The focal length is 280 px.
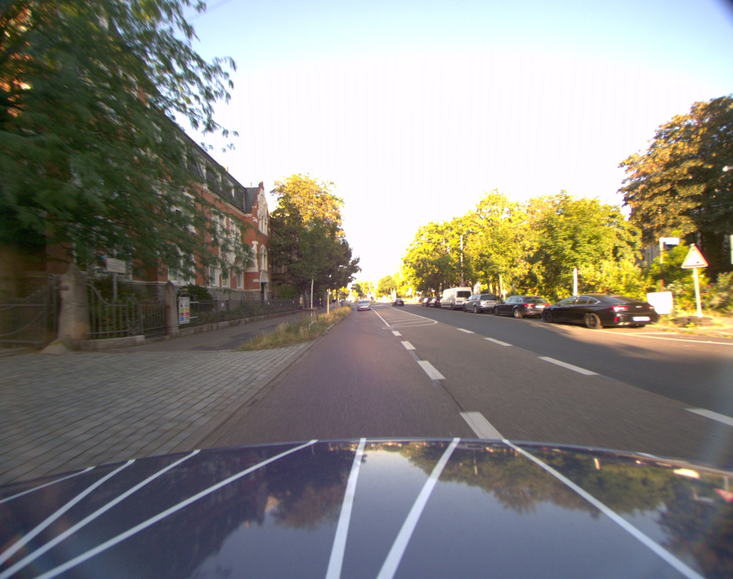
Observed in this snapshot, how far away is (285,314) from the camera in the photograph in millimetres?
23190

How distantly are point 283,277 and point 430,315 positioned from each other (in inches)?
896

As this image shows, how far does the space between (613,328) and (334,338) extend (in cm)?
1088

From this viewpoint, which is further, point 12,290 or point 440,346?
point 12,290

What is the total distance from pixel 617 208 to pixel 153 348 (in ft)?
103

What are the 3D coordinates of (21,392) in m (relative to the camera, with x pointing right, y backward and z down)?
(-5.86, -4.57, 1.76)

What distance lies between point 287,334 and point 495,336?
8168 mm

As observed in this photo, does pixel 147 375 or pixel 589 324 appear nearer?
pixel 147 375

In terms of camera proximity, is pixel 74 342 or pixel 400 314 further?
pixel 400 314

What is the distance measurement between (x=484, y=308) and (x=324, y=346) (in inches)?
699

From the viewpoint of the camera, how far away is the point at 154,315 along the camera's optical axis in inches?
359

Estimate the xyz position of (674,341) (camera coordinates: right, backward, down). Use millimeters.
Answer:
(8597, -7763, 1471)

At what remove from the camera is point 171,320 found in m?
9.55

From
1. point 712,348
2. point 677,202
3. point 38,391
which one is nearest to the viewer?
point 38,391

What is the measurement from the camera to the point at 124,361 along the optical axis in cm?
681

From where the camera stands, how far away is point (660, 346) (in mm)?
7251

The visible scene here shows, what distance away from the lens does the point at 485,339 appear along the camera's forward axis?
8.85 m

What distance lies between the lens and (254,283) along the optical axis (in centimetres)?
2960

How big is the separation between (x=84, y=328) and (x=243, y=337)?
15.4 feet

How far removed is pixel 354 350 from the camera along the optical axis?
8.46m

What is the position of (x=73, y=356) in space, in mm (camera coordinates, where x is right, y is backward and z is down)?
(-7772, -7192, 1782)

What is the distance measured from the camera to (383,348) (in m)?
8.05

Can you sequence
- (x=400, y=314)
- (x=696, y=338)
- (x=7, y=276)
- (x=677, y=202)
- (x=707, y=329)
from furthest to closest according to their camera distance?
(x=677, y=202) > (x=400, y=314) > (x=707, y=329) > (x=7, y=276) > (x=696, y=338)
